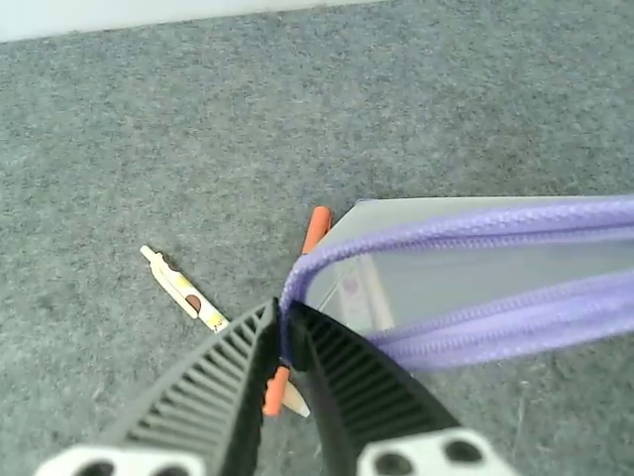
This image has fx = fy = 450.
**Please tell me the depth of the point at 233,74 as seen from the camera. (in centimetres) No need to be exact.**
It's about 37 cm away.

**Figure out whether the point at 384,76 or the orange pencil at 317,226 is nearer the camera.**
The nearer one is the orange pencil at 317,226.

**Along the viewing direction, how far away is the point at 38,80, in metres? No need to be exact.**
I'd say 0.34 m.

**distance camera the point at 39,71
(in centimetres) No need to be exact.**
Maybe 34 cm.

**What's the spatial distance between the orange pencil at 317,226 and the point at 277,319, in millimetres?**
Close to 184 mm.

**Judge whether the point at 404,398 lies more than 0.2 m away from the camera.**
No.

